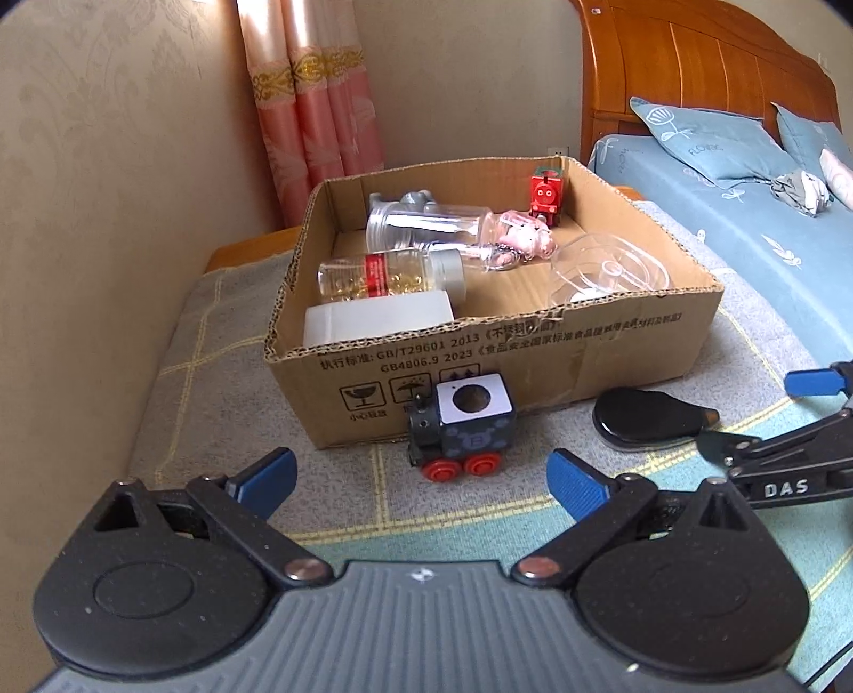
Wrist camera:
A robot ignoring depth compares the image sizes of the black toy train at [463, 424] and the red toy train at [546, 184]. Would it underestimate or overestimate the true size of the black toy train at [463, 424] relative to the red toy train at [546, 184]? overestimate
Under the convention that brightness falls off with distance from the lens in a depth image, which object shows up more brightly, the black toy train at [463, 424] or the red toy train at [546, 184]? the black toy train
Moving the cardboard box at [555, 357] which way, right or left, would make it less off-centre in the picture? left
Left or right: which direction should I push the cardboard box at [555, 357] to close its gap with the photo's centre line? left
